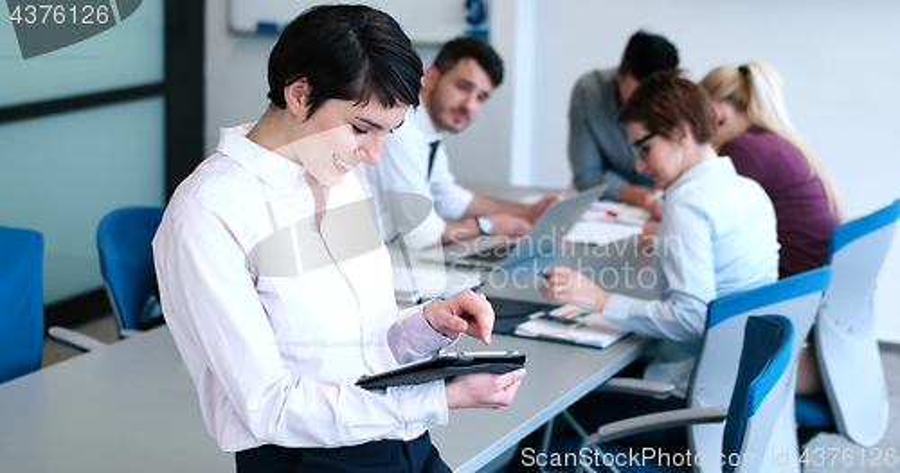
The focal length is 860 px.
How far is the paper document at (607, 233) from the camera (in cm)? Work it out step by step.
Endpoints: (569, 230), (639, 234)
True size ~ 25.8 cm
Size in the image = sqrt((639 - 569)**2 + (234 - 230)**2) = 70 px
Depth = focal length * true size / size in the image = 860 * 25.8 / 70 = 317.0 cm
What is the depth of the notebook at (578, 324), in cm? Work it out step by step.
Endpoints: (528, 319), (628, 333)
True size ~ 26.0 cm
Size in the image = sqrt((628 - 528)**2 + (333 - 319)**2) = 101 px
Depth = focal length * true size / size in the image = 860 * 26.0 / 101 = 221.4 cm
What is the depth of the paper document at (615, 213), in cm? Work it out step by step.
Endpoints: (585, 211), (650, 217)
True size ~ 26.2 cm
Size in the image = sqrt((650 - 585)**2 + (217 - 211)**2) = 65 px
Depth = focal length * true size / size in the image = 860 * 26.2 / 65 = 346.6 cm
